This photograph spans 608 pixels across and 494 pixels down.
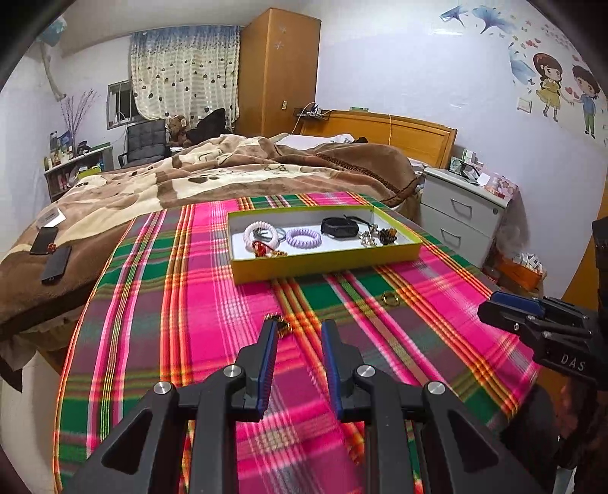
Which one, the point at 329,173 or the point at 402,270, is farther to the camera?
the point at 329,173

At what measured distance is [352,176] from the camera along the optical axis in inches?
37.54

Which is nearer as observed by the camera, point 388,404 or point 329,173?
point 388,404

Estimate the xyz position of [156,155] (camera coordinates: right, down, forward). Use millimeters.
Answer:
(-1450, -1100, 1824)

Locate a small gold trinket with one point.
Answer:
(280,324)

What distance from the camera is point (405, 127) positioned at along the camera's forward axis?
3.984ft

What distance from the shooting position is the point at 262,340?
0.102 metres

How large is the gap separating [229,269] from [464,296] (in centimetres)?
32.9

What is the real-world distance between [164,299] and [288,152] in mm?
1419

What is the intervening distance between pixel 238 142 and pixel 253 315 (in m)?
1.456

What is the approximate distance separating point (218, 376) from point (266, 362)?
2.0 centimetres

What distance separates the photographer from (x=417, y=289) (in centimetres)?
28.3

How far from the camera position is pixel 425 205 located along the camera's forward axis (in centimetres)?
93.0

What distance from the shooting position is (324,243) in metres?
0.361

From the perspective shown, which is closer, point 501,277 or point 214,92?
point 501,277

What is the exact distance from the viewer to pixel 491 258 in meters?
0.866

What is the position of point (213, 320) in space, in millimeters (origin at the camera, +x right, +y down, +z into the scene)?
(-89, 55, 219)

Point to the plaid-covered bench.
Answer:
(160, 312)

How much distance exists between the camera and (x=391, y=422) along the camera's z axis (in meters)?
0.052
